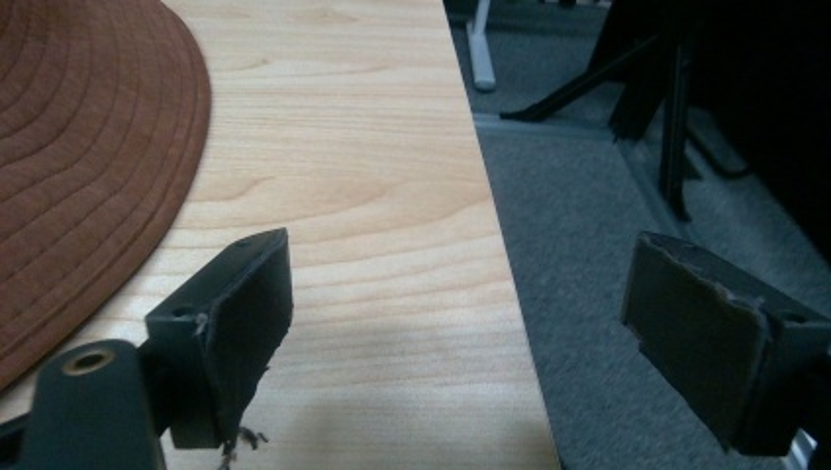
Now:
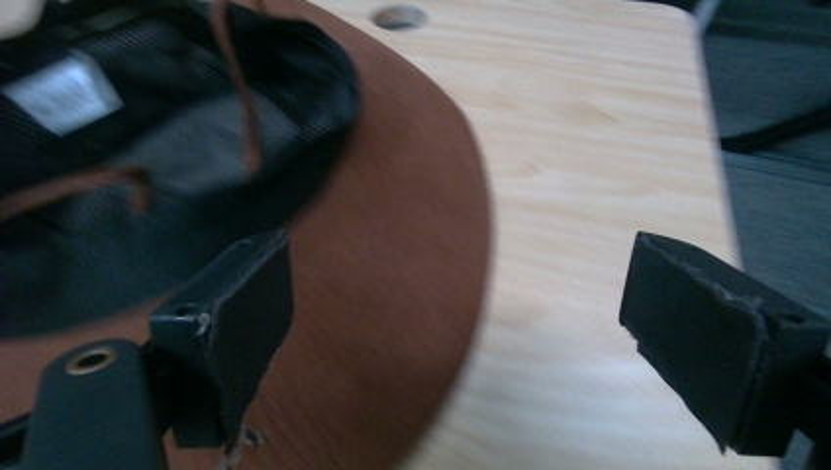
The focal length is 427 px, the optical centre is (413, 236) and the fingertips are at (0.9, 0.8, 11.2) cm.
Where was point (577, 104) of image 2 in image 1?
[316, 10]
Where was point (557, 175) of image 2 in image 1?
[291, 64]
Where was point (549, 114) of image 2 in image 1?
[285, 19]
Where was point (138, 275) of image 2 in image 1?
out of view
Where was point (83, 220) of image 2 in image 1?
out of view
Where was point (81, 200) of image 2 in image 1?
out of view
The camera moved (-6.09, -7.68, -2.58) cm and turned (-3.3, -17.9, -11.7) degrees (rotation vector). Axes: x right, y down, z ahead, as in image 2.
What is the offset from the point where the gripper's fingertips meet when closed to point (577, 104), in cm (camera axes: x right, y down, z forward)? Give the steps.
Match in image 1: (316, 10)
Lens distortion: small
Corrected for the turn = (316, 10) rotated by (3.3, 17.9, 11.7) degrees = (501, -23)
Shift in y = -23 − 104 = -127 px
Pixels from centre = -23 − 236 = -259 px
Depth = (focal length × move down − pixels from centre × move ahead) / shift = (427 × (-7.68) − (-259) × (-2.58)) / (-127) = (-3279.36 − 668.22) / (-127) = -3947.58 / (-127) = 31.1 cm
Right of the camera = (x − centre x) × depth / focal length = (577 − 413) × 31.1 / 427 = 11.9 cm
Down from the camera = (y − centre y) × depth / focal length = (104 − 236) × 31.1 / 427 = -9.6 cm
Offset = (right, down, depth) − fingertips = (11.9, -9.6, 31.1) − (0.9, 0.8, 11.2) = (11.0, -10.4, 19.9) cm
Would closing now pinch that exact spot? no
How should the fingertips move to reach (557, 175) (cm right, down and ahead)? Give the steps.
Match in image 1: (291, 64)
Lens distortion: small
Corrected for the turn = (291, 64) rotated by (3.3, 17.9, 11.7) degrees = (465, 32)
Shift in y = 32 − 175 = -143 px
Pixels from centre = 32 − 236 = -204 px
Depth = (focal length × move down − pixels from centre × move ahead) / shift = (427 × (-7.68) − (-204) × (-2.58)) / (-143) = (-3279.36 − 526.32) / (-143) = -3805.68 / (-143) = 26.6 cm
Right of the camera = (x − centre x) × depth / focal length = (557 − 413) × 26.6 / 427 = 9.0 cm
Down from the camera = (y − centre y) × depth / focal length = (175 − 236) × 26.6 / 427 = -3.8 cm
Offset = (right, down, depth) − fingertips = (9.0, -3.8, 26.6) − (0.9, 0.8, 11.2) = (8.1, -4.6, 15.4) cm
Would closing now pinch that exact spot? no
